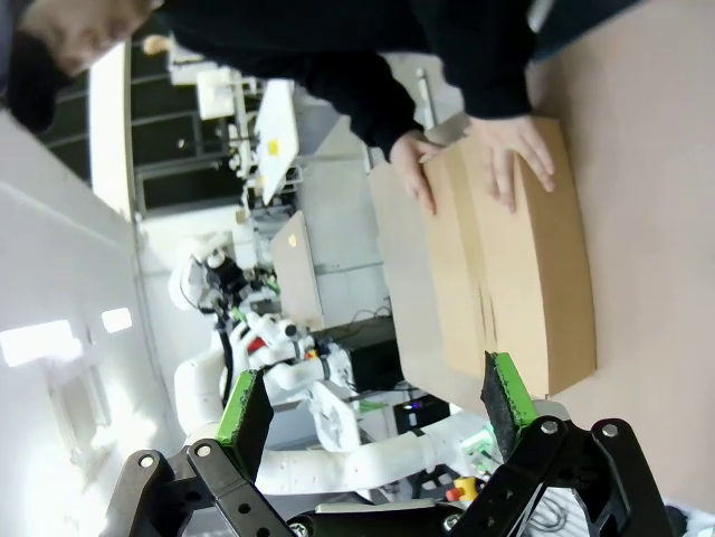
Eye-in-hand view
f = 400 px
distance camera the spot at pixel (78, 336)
258cm
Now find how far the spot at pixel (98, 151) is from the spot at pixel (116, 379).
314cm
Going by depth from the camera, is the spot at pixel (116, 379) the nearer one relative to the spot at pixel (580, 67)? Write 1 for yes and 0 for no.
0
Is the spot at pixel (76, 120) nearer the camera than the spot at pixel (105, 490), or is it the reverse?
the spot at pixel (105, 490)
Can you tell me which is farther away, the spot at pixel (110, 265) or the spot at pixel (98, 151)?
the spot at pixel (98, 151)
